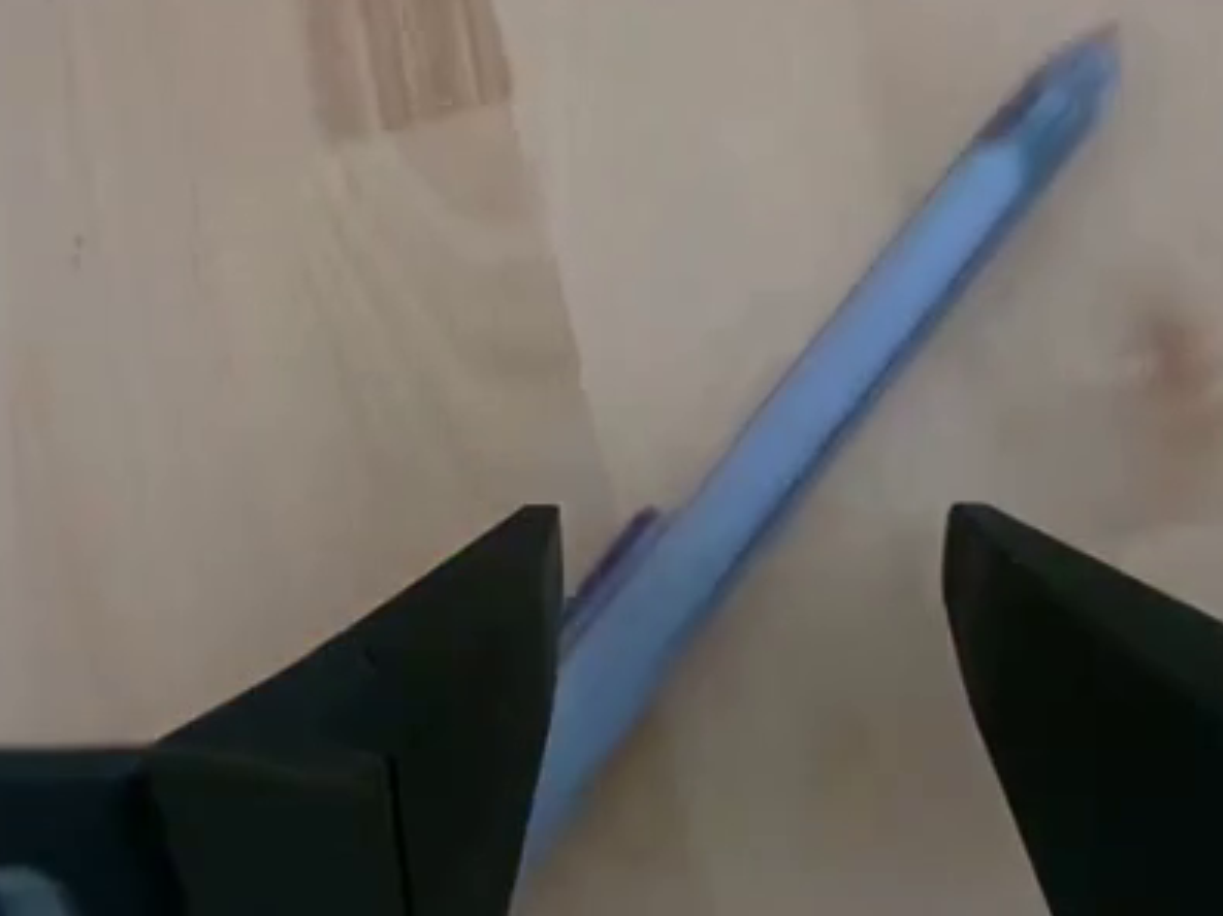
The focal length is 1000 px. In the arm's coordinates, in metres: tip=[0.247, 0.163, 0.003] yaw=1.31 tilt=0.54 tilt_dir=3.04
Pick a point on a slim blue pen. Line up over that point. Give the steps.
Slim blue pen: pixel (822, 397)
Where the gripper would land: (751, 541)
Offset right in the picture: about 0.009 m
Offset up in the picture: about 0.018 m
Picture right, in the arm's axes = (cos(yaw), sin(yaw)) = (cos(1.31), sin(1.31)) = (0.258, 0.966)
Picture up, in the arm's axes = (-sin(yaw), cos(yaw)) = (-0.966, 0.258)
Move = offset right * picture right + offset up * picture up = 0.009 * (0.258, 0.966) + 0.018 * (-0.966, 0.258) = (-0.015, 0.013) m
Target = tip + move = (0.247, 0.163) + (-0.015, 0.013) = (0.232, 0.176) m
Length of the move = sqrt((-0.015)^2 + 0.013^2) = 0.01985 m
Lined up to begin with (within 0.02 m)? 0.01985 < 0.02, so yes
